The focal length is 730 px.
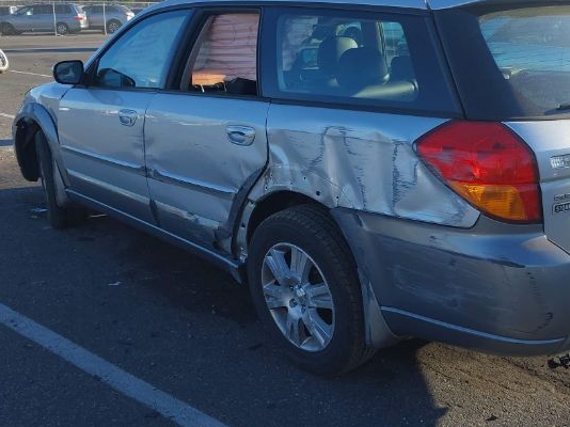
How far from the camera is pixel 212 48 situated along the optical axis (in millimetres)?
4091

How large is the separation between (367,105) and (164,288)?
6.76 feet

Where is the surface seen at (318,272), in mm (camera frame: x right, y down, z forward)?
(156, 272, 3348)

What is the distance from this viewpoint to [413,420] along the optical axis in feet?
10.2

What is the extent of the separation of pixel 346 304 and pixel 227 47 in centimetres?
165

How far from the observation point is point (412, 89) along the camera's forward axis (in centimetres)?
292

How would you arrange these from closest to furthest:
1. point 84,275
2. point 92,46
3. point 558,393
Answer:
point 558,393 < point 84,275 < point 92,46

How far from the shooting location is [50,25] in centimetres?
3772

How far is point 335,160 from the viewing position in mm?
3105

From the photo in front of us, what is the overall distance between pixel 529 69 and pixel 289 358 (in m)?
1.76

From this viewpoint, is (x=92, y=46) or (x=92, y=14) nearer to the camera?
(x=92, y=46)

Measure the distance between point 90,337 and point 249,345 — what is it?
2.79 feet

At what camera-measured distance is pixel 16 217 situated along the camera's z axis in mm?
6134

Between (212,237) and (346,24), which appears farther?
(212,237)

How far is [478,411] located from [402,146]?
123 cm

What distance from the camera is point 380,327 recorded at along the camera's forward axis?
10.3 feet

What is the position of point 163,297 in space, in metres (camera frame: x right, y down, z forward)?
(-0.72, 0.50, 4.43)

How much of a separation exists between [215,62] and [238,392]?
1793mm

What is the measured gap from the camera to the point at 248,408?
3230 mm

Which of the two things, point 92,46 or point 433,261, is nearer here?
point 433,261

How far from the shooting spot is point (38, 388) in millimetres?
3446

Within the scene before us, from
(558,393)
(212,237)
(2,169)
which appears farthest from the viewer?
(2,169)

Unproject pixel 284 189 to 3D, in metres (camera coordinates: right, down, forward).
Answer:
(0.00, -0.11, 3.38)
